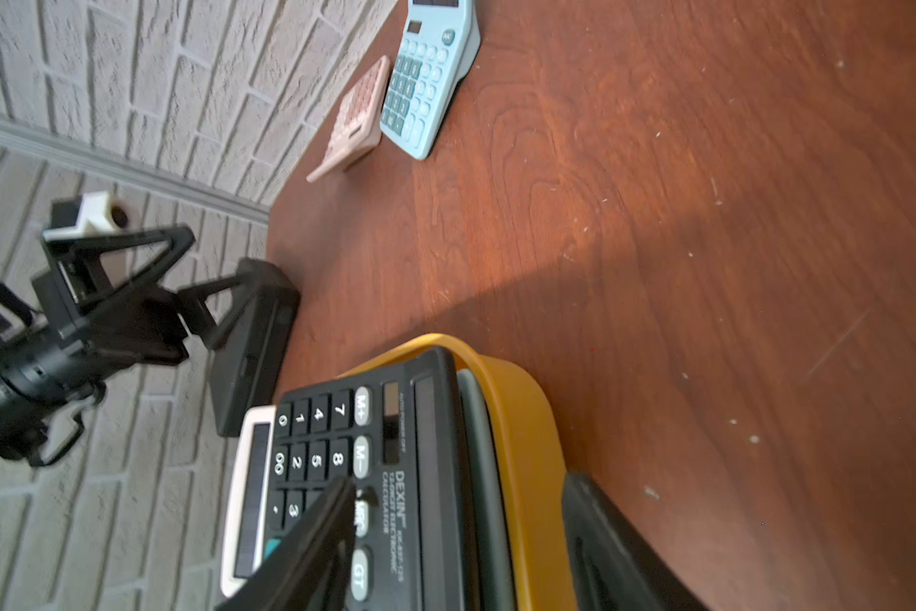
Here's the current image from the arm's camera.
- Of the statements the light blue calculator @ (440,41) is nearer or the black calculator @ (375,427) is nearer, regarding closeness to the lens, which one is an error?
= the light blue calculator is nearer
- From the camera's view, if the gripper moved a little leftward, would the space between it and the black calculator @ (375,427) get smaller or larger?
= smaller
